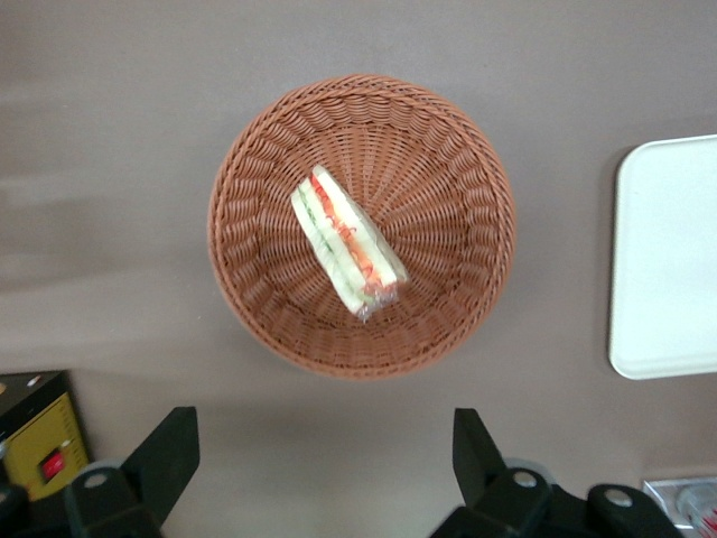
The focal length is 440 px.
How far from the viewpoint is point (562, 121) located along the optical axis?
435 mm

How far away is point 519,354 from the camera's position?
1.654 feet

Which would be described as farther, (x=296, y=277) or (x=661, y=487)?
(x=661, y=487)

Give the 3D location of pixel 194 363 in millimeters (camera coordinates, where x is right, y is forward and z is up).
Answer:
(-197, 510, -105)

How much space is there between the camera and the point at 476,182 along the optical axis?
41.5cm

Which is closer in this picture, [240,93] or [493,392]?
[240,93]

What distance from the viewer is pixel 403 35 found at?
0.415 meters

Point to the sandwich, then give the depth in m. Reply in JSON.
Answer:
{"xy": [346, 240], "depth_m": 0.373}

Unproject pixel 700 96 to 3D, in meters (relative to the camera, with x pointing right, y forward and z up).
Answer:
(0.335, 0.428, 0.176)

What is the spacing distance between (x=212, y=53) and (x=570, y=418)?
57.0 centimetres

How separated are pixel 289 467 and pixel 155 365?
208 millimetres

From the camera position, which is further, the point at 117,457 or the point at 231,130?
the point at 117,457

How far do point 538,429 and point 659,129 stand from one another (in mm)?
360

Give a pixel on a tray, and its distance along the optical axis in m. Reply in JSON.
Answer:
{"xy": [672, 259], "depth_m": 0.471}

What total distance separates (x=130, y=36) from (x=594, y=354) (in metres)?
0.597

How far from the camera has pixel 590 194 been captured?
17.89 inches

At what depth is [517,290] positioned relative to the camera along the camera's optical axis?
48.3cm

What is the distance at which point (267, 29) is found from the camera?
0.415 meters

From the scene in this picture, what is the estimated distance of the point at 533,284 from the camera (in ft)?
1.579
